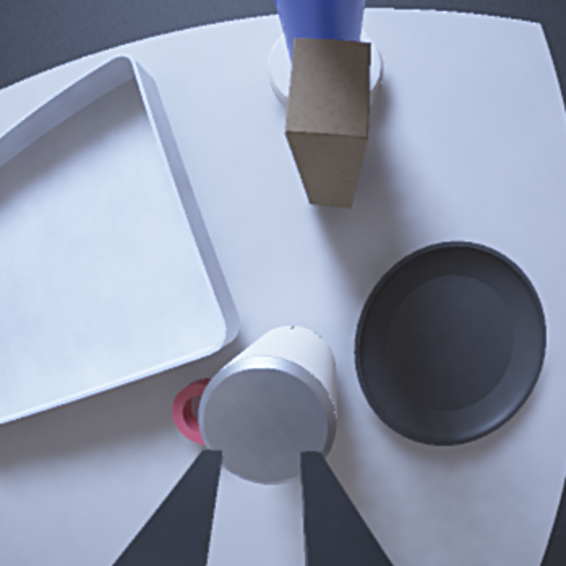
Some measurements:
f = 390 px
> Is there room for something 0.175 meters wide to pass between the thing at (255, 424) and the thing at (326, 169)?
no
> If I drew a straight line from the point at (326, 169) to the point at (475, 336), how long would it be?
approx. 0.177 meters
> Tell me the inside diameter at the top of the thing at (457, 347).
approx. 0.145 meters
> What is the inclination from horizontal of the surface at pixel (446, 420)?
approx. 23 deg
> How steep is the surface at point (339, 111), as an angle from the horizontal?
approx. 0 deg
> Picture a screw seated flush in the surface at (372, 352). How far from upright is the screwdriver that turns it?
approx. 27 deg
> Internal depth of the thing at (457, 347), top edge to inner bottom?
approx. 0.012 meters
